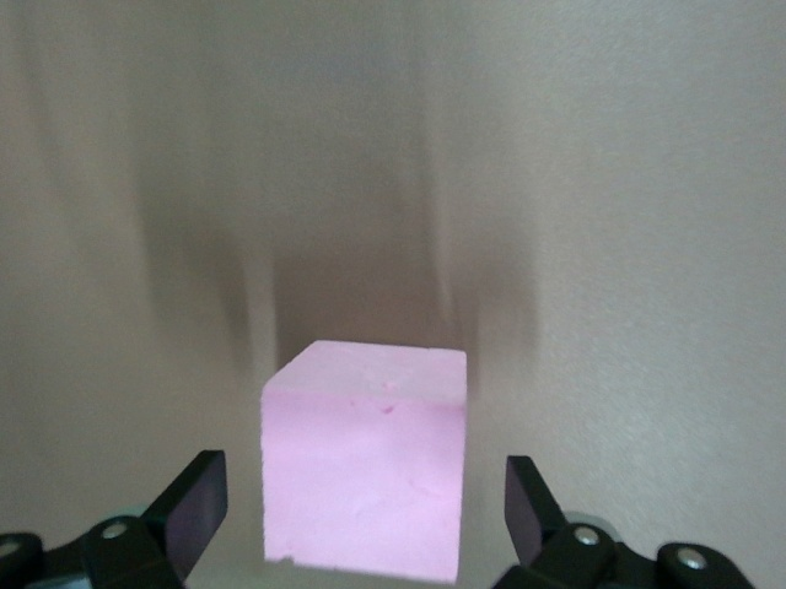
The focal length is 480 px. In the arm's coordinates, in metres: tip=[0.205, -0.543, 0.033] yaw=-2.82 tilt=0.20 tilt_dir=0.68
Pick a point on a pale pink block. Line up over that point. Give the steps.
Pale pink block: pixel (364, 420)
Going straight down, the gripper lands at: (367, 479)
Gap right in the picture ≈ 0.004 m
Gap up in the picture ≈ 0.029 m
Picture right, in the arm's axes = (cos(yaw), sin(yaw)) = (cos(-2.82), sin(-2.82)) = (-0.949, -0.316)
Picture up, in the arm's axes = (-sin(yaw), cos(yaw)) = (0.316, -0.949)
Move = gap right · picture right + gap up · picture up = 0.004 · (-0.949, -0.316) + 0.029 · (0.316, -0.949) = (0.005, -0.029) m
Goal = tip + move = (0.205, -0.543) + (0.005, -0.029) = (0.210, -0.572) m
Length of the move = √(0.005² + (-0.029)²) = 0.029 m
Already lined up (within 0.02 m)? 0.029 ≥ 0.02, so no
